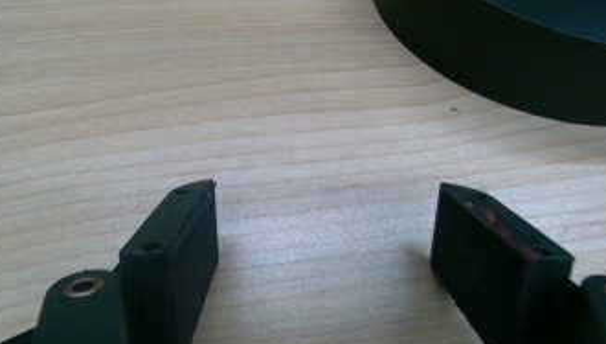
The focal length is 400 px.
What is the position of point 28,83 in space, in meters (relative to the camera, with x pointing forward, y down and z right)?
(0.135, -0.031, -0.095)

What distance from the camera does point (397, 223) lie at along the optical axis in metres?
0.11

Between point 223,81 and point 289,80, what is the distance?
23mm

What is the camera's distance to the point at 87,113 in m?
0.13

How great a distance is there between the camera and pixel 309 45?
15.2cm

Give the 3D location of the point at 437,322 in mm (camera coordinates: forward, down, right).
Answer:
(98, 37, 33)

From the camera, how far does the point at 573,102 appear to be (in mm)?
128

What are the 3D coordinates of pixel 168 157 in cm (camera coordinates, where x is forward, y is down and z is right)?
(12.2, -0.4, -4.2)

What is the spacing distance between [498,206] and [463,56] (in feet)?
0.24

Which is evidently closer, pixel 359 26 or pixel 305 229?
pixel 305 229

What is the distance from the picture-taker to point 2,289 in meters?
0.10

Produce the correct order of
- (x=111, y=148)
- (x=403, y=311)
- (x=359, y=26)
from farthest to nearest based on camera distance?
(x=359, y=26) → (x=111, y=148) → (x=403, y=311)

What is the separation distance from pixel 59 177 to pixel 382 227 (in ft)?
0.32

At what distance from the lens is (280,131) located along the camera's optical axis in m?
0.13

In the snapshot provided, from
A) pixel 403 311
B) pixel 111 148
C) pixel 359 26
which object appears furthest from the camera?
pixel 359 26

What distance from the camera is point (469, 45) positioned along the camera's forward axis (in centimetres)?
13.1

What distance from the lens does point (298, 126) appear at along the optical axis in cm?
13.0

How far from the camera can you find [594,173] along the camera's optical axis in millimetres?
125

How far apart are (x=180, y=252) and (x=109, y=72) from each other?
100 millimetres

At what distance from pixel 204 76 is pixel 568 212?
123 mm

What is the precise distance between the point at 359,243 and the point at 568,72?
80 mm

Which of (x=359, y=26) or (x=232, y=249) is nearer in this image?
(x=232, y=249)

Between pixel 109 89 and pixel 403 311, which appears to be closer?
pixel 403 311
